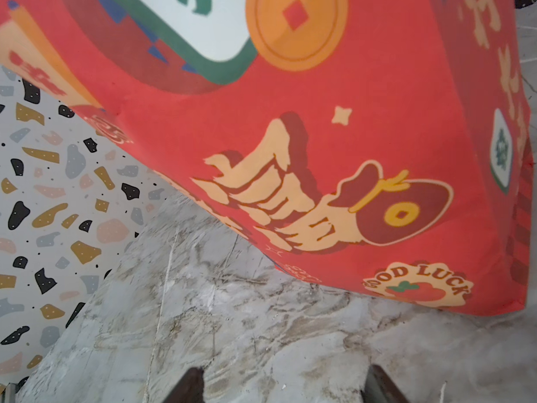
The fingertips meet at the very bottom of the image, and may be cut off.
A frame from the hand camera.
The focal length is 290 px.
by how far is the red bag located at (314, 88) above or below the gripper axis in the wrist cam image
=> 8.1 cm up
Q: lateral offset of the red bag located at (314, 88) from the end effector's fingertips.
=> 0.9 cm to the right
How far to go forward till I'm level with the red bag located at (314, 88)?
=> Approx. 3.4 cm
